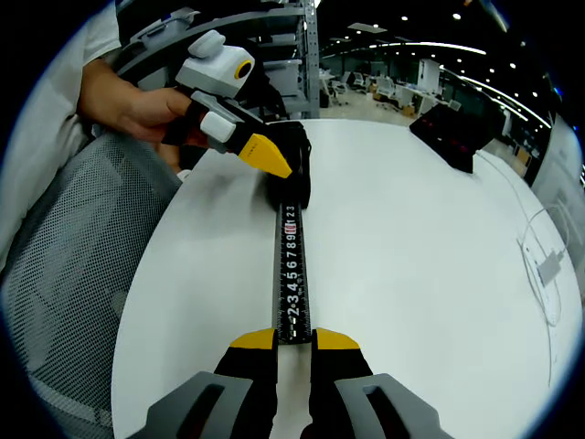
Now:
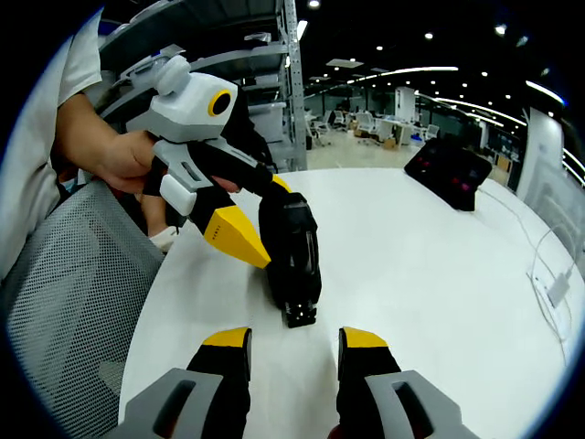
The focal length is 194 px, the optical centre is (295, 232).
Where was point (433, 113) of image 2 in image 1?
[457, 90]
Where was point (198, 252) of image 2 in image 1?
[213, 179]
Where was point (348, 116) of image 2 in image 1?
[368, 79]
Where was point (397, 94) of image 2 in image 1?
[421, 65]
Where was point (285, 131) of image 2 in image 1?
[300, 87]
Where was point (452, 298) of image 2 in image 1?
[433, 232]
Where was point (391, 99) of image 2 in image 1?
[415, 68]
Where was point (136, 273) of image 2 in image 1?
[156, 198]
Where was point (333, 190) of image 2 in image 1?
[337, 136]
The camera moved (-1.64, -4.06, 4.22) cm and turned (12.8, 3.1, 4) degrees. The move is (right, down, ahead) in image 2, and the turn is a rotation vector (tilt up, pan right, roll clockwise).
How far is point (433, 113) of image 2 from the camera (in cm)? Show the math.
Match in image 1: (457, 90)
Lens distortion: too large to triangulate
Estimated depth: about 347.3 cm
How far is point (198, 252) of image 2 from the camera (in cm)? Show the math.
Match in image 1: (213, 179)
Lens distortion: too large to triangulate
Estimated depth: about 24.3 cm
